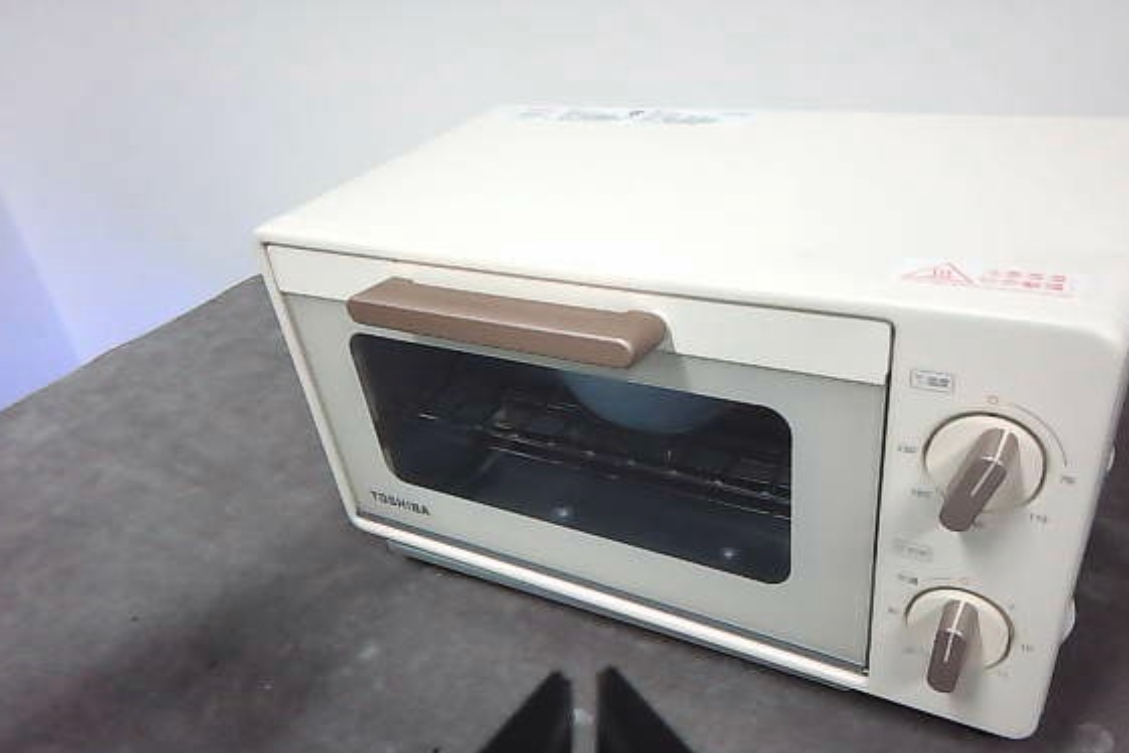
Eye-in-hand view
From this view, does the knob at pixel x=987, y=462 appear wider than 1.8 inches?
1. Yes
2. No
2
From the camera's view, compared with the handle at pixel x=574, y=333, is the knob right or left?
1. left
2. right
2
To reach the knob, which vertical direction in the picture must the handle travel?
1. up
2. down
2
